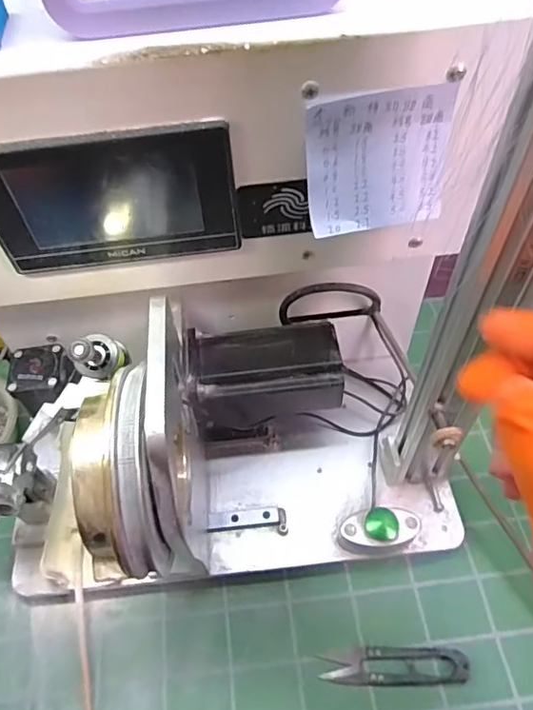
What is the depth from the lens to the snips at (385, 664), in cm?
37.6
